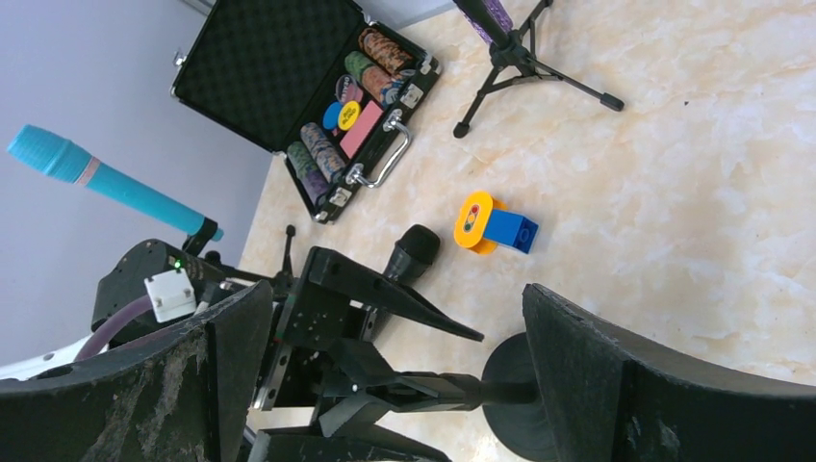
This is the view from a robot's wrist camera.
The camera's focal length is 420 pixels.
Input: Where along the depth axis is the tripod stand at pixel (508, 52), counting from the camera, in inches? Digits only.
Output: 16.6
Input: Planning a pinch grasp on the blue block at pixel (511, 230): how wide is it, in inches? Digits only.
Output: 1.3
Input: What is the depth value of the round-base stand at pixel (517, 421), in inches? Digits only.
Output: 14.5
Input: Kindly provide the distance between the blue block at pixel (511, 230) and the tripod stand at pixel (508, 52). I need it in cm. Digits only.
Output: 18.3
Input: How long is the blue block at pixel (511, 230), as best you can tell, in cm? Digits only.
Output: 4.8
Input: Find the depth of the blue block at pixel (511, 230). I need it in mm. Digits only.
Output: 403
